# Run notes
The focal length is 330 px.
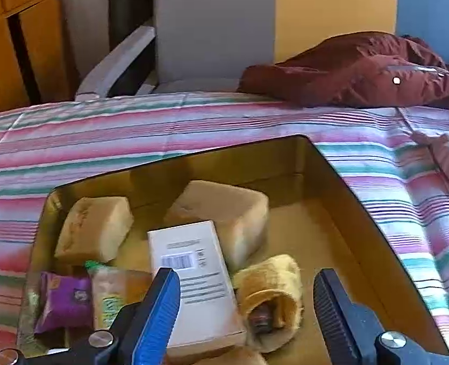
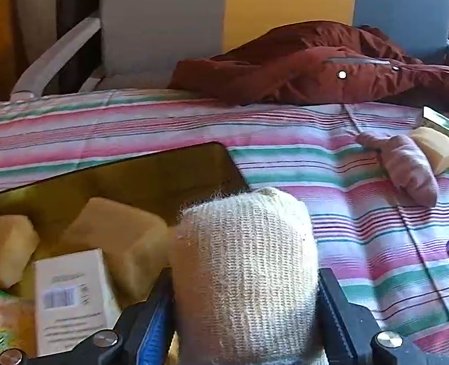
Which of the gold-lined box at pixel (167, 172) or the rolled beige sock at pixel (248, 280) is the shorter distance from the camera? The rolled beige sock.
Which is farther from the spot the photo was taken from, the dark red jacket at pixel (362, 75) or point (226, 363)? The dark red jacket at pixel (362, 75).
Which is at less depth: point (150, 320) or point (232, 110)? Point (150, 320).
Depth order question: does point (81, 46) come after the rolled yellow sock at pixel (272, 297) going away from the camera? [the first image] Yes.
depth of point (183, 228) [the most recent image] 10.9 cm.
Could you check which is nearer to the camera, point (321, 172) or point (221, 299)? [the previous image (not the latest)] Point (221, 299).
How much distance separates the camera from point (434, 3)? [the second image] 79.1 cm.
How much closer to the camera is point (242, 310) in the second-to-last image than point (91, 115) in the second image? 23.6 cm.
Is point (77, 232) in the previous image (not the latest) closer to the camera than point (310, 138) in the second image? Yes.
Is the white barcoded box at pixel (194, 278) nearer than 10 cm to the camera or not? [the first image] No.
